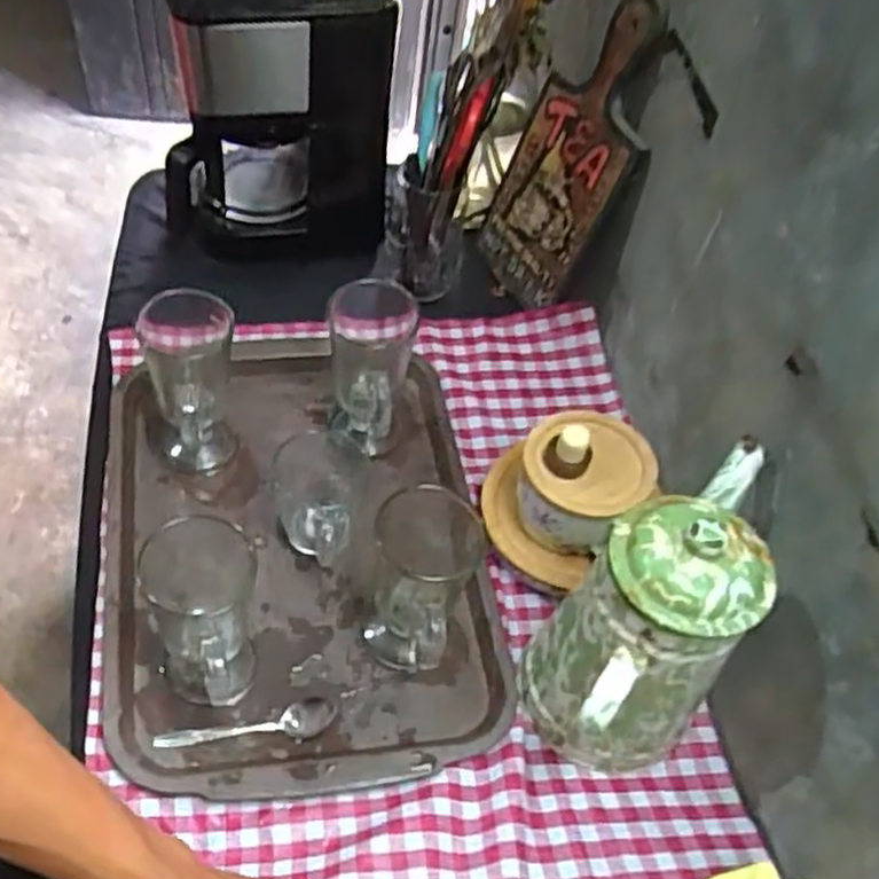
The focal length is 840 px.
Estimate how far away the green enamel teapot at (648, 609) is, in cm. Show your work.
Endpoints: (762, 448), (551, 747)
Real span ≈ 24.6 cm
Apparent span = √((762 - 551)² + (747 - 448)²) = 366 px
Distance from the camera = focal length × real span / apparent span = 840 × 24.6 / 366 = 56.5 cm
